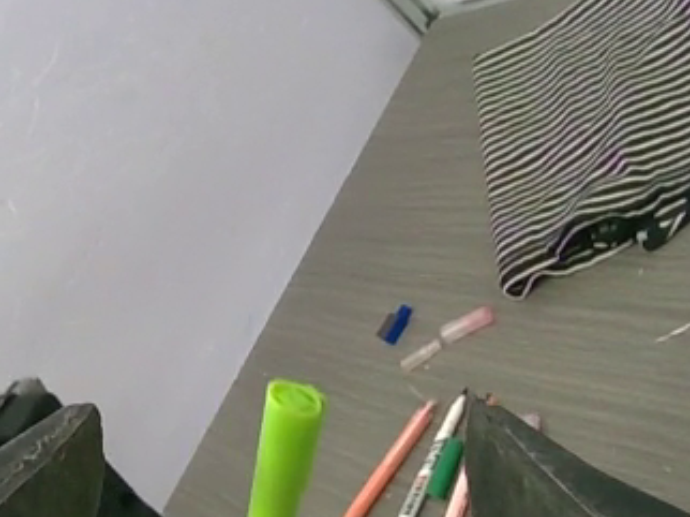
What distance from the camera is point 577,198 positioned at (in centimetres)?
59.9

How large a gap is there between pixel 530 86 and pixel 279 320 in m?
0.312

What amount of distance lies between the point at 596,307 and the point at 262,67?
468 millimetres

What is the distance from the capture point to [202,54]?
840mm

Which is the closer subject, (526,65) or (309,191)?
(526,65)

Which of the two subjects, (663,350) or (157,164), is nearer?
(663,350)

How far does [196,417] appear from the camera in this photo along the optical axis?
850 millimetres

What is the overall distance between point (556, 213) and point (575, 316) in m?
0.083

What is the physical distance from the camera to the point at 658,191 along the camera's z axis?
1.815 feet

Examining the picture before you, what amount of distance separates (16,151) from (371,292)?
341mm

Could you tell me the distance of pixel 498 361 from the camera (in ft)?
1.929

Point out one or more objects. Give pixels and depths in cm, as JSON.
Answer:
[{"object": "blue cap", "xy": [397, 322], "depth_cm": 67.7}, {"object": "striped cloth", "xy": [643, 104], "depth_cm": 61.2}, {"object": "pale pink cap", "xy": [451, 337], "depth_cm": 62.9}]

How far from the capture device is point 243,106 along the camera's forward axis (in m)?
0.869

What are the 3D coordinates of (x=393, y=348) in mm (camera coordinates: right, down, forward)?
(38, 72, 675)

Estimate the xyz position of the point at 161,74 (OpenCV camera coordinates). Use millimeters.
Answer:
(-178, -177, 817)

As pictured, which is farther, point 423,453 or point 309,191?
point 309,191

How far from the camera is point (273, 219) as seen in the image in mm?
892

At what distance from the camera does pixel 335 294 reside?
775mm
